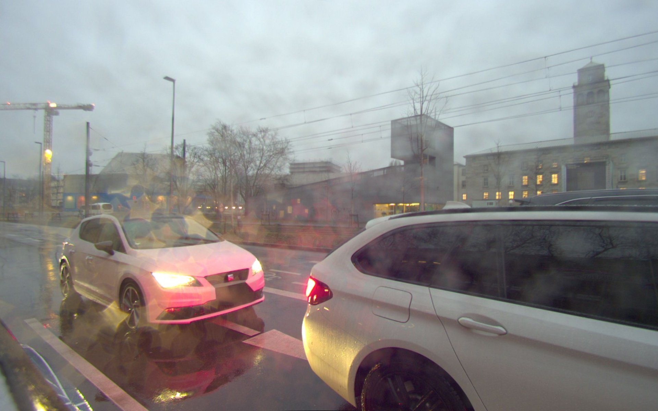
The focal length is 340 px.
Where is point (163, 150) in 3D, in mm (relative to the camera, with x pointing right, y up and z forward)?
(-34198, 11157, 73024)

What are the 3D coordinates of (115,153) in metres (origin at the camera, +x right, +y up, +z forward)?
(-21.84, 5.18, 35.78)

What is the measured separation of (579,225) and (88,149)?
4068cm

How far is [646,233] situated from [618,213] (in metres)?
0.12

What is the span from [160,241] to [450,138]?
4833 centimetres

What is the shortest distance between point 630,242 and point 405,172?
43352 millimetres

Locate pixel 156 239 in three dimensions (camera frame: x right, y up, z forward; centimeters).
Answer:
(-288, -59, 589)

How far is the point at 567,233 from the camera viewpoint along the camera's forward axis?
167 centimetres

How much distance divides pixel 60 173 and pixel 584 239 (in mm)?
45523

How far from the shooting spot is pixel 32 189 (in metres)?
43.1

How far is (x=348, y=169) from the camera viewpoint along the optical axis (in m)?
25.7

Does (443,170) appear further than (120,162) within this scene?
Yes

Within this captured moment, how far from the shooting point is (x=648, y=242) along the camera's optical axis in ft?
4.94

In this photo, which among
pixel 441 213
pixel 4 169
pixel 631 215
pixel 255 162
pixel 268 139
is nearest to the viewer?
pixel 631 215

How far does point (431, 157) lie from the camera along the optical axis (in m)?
44.6

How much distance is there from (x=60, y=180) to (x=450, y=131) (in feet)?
158

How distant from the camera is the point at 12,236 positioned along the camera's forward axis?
2122 centimetres

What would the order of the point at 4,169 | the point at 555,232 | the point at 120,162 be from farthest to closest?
the point at 4,169, the point at 120,162, the point at 555,232

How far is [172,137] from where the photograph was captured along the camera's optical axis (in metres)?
19.6

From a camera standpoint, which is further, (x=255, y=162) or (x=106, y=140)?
(x=255, y=162)

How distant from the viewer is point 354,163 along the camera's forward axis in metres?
26.1

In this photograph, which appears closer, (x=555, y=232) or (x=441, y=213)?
(x=555, y=232)

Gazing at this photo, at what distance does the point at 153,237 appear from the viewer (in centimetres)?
674
